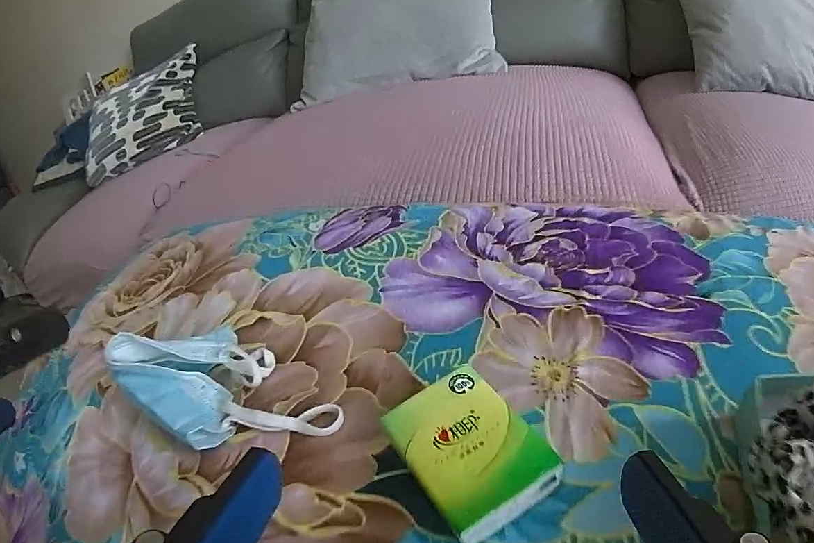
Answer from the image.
The real width of the green tissue pack is roughly 4.6 cm.
Straight-line distance, the floral blanket at (x=622, y=328) to the green tissue pack at (x=480, y=463): 10.9 cm.
The distance between the lens and the green tissue pack is 15.0 cm.
